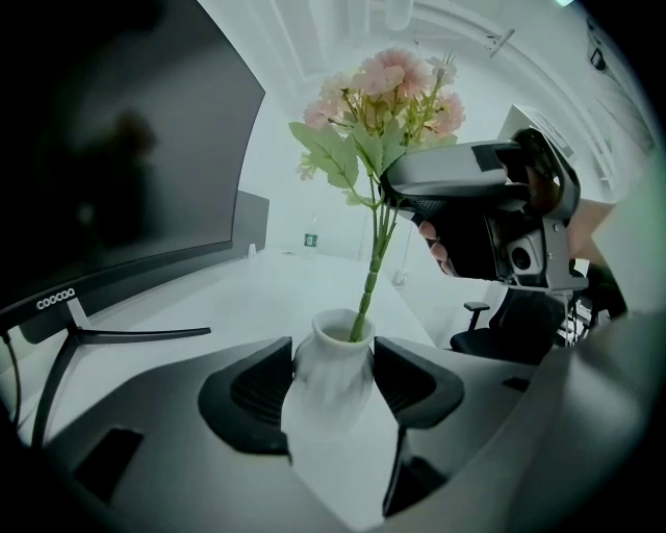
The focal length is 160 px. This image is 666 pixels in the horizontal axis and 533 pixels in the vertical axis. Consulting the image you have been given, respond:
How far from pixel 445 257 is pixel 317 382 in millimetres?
125

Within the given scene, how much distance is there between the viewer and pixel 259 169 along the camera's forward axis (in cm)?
57.9

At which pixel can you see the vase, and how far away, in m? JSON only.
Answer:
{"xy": [330, 390], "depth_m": 0.072}

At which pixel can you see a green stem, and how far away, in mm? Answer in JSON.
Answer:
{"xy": [373, 275], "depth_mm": 94}

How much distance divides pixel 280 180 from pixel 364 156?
84.3 centimetres

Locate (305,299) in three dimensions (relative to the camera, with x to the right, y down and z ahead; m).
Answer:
(-0.068, 0.084, 0.366)

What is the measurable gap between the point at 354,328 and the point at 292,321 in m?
0.217

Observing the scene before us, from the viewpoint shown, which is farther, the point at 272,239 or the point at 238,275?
the point at 272,239

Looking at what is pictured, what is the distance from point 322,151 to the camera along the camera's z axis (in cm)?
9.1

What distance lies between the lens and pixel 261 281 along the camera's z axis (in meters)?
0.412

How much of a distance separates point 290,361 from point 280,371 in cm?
1.3

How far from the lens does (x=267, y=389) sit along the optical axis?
0.201ft

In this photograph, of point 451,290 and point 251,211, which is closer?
point 251,211

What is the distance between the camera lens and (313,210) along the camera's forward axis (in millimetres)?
946

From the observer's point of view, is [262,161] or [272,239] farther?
[272,239]

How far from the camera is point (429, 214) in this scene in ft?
0.347

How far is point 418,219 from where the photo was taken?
0.118 metres

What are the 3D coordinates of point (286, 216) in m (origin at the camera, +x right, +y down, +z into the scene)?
(-0.286, -0.295, 0.909)

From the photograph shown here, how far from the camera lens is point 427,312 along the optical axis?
1027 mm
